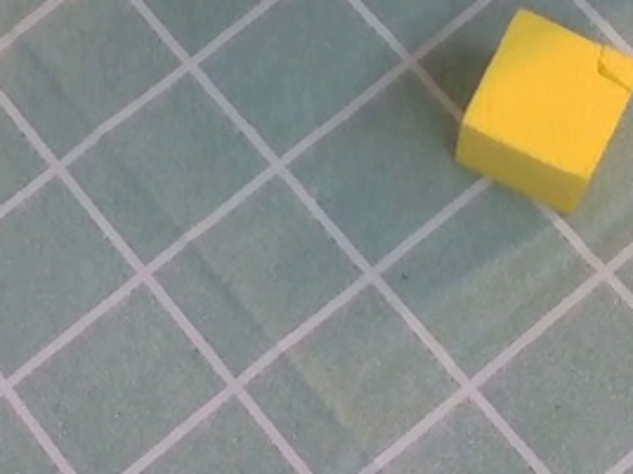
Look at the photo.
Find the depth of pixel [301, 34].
The picture puts pixel [301, 34] at a depth of 40.4 cm.
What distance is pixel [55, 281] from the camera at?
The distance from the camera to pixel [55, 281] is 39.0 cm.
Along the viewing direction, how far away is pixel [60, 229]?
The picture puts pixel [60, 229] at a depth of 39.4 cm.
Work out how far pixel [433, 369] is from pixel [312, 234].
The 3D distance between pixel [433, 369] and pixel [312, 234] comes to 4.8 cm.
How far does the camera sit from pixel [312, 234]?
Judging by eye, pixel [312, 234] is 39.0 cm from the camera.
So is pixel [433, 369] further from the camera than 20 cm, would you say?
Yes.
